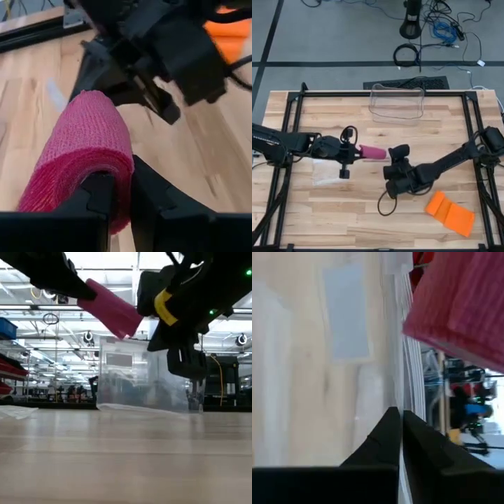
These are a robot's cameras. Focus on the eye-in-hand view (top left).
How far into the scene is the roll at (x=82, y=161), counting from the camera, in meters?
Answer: 0.085 meters or so.
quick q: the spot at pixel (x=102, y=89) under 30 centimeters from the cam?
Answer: Yep
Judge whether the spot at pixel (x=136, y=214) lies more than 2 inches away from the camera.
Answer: Yep
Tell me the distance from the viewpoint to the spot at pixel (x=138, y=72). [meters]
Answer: Depth: 0.208 meters.
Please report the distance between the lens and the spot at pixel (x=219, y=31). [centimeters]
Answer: Roughly 45.0 centimeters from the viewpoint.
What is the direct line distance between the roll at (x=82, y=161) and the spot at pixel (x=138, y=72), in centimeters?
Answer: Looks like 14.0 centimeters.
